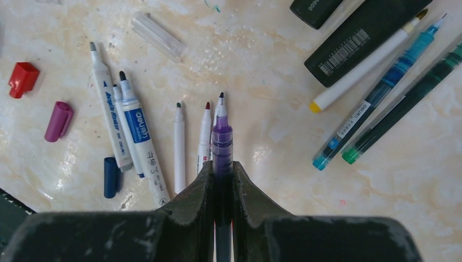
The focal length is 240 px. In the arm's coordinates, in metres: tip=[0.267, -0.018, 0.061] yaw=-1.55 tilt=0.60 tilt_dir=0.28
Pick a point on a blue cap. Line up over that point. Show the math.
Blue cap: at (113, 174)
Spot straight below the gripper: (236, 140)
Offset right in the picture ≈ -0.116 m
Offset up in the picture ≈ -0.040 m
Picture right, in the arm's axes = (cos(yaw), sin(yaw)) = (cos(-1.55), sin(-1.55)) = (0.021, -1.000)
Picture up, in the arm's axes = (-sin(yaw), cos(yaw)) = (1.000, 0.021)
Move = offset right · picture right + offset up · picture up = -0.116 · (0.021, -1.000) + (-0.040) · (1.000, 0.021) = (-0.042, 0.115) m
New position = tip + move = (0.267, -0.018) + (-0.042, 0.115) = (0.225, 0.097) m
Length of the move = √((-0.042)² + 0.115²) = 0.122 m
Lined up to begin with (within 0.02 m)? 0.122 ≥ 0.02, so no
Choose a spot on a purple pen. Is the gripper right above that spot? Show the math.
Purple pen: at (222, 132)
Spot straight below the gripper: (236, 140)
Offset right in the picture ≈ 0.005 m (measured parallel to the ground, though from here the point appears left of the landing spot)
Offset up in the picture ≈ 0.031 m
Picture right, in the arm's axes = (cos(yaw), sin(yaw)) = (cos(-1.55), sin(-1.55)) = (0.021, -1.000)
Picture up, in the arm's axes = (-sin(yaw), cos(yaw)) = (1.000, 0.021)
Move = offset right · picture right + offset up · picture up = 0.005 · (0.021, -1.000) + 0.031 · (1.000, 0.021) = (0.031, -0.004) m
New position = tip + move = (0.267, -0.018) + (0.031, -0.004) = (0.298, -0.022) m
Length of the move = √(0.031² + (-0.004)²) = 0.031 m
Lined up (within 0.02 m)? 0.031 ≥ 0.02, so no
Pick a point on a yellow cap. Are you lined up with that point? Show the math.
Yellow cap: at (315, 108)
Spot straight below the gripper: (236, 140)
Offset right in the picture ≈ 0.058 m
Offset up in the picture ≈ 0.031 m
Picture right, in the arm's axes = (cos(yaw), sin(yaw)) = (cos(-1.55), sin(-1.55)) = (0.021, -1.000)
Picture up, in the arm's axes = (-sin(yaw), cos(yaw)) = (1.000, 0.021)
Move = offset right · picture right + offset up · picture up = 0.058 · (0.021, -1.000) + 0.031 · (1.000, 0.021) = (0.032, -0.057) m
New position = tip + move = (0.267, -0.018) + (0.032, -0.057) = (0.299, -0.075) m
Length of the move = √(0.032² + (-0.057)²) = 0.065 m
Lined up (within 0.02 m)? 0.065 ≥ 0.02, so no
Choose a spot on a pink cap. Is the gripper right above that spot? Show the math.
Pink cap: at (63, 112)
Spot straight below the gripper: (236, 140)
Offset right in the picture ≈ -0.156 m
Offset up in the picture ≈ 0.018 m
Picture right, in the arm's axes = (cos(yaw), sin(yaw)) = (cos(-1.55), sin(-1.55)) = (0.021, -1.000)
Picture up, in the arm's axes = (-sin(yaw), cos(yaw)) = (1.000, 0.021)
Move = offset right · picture right + offset up · picture up = -0.156 · (0.021, -1.000) + 0.018 · (1.000, 0.021) = (0.015, 0.156) m
New position = tip + move = (0.267, -0.018) + (0.015, 0.156) = (0.282, 0.138) m
Length of the move = √(0.015² + 0.156²) = 0.157 m
Lined up (within 0.02 m)? 0.157 ≥ 0.02, so no
